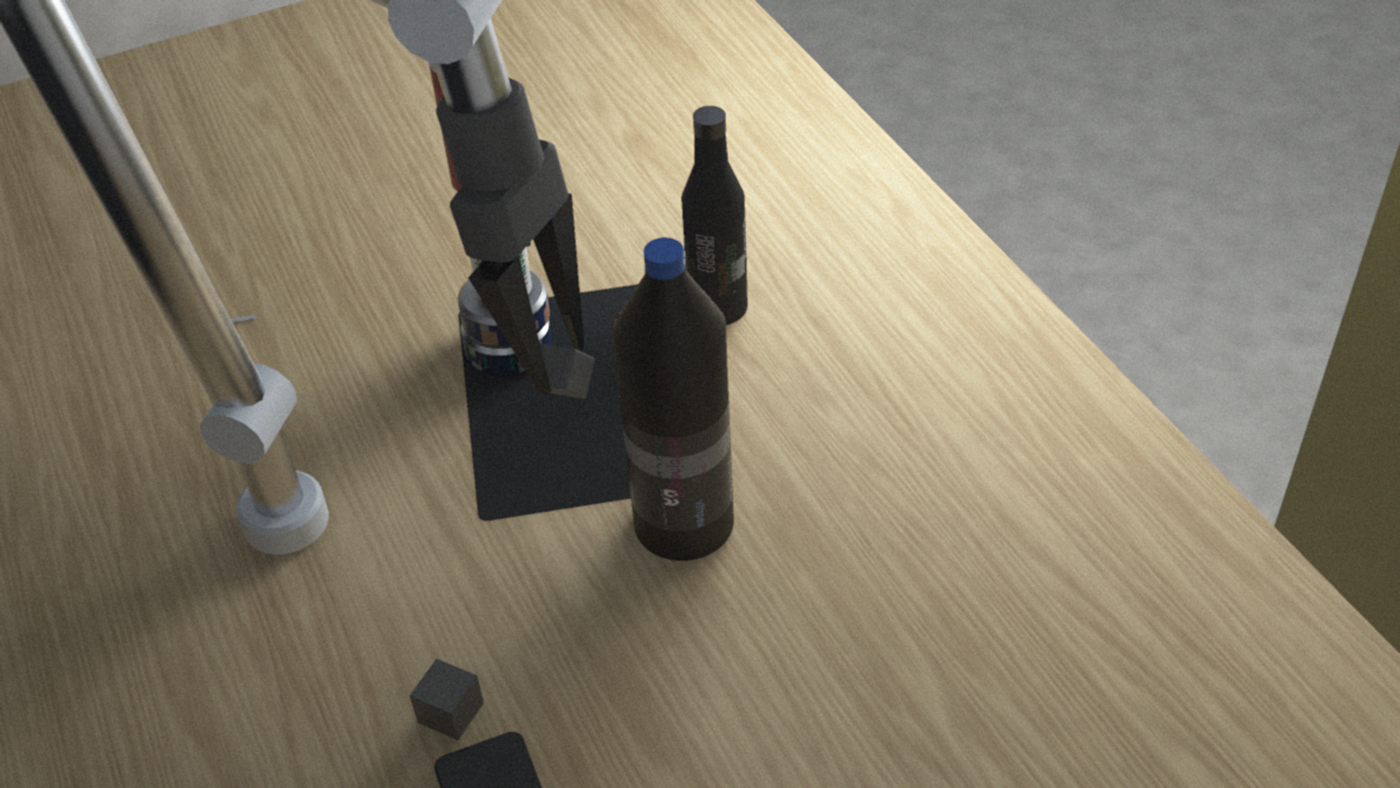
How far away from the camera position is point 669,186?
69.08 inches

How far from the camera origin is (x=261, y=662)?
1.334 m

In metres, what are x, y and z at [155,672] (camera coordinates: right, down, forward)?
(-0.447, 0.229, 1.331)

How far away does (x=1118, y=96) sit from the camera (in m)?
3.435

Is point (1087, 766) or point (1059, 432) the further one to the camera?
point (1059, 432)

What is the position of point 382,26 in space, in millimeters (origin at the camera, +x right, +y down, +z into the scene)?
(-392, -454, 2001)

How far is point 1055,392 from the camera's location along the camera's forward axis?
1.513 metres

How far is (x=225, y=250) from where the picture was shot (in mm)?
1709

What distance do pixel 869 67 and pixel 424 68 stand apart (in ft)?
5.873

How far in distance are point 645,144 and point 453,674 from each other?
2.445ft

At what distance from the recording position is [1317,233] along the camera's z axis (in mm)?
3099

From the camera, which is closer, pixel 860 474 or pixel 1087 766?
pixel 1087 766

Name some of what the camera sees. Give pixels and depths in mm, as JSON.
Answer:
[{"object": "bottle", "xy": [715, 218], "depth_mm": 1498}, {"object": "block", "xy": [567, 370], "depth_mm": 1180}]

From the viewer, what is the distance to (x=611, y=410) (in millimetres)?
1520

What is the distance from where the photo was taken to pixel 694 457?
4.265 feet

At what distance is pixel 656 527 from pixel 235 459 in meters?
0.352

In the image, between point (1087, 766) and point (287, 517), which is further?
point (287, 517)

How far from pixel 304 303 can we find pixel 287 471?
0.317 metres
